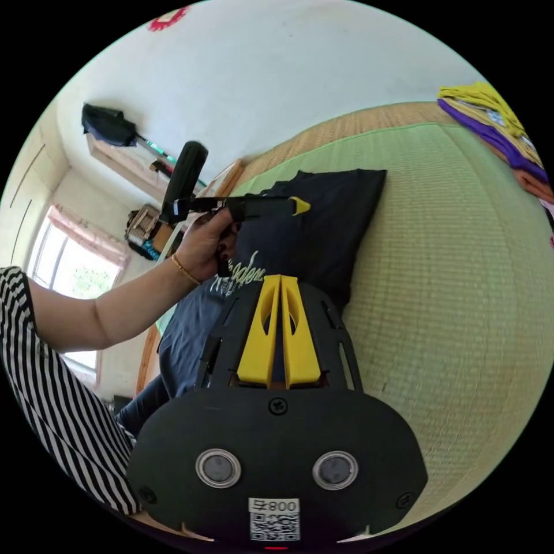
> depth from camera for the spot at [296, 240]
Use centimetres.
about 29.2 cm
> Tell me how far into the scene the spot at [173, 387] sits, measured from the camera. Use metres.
about 0.310 m
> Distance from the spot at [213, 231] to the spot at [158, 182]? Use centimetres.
about 196.3 cm
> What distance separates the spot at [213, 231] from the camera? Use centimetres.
about 19.9 cm
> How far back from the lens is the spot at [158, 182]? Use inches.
about 51.6 in
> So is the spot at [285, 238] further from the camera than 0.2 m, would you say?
yes
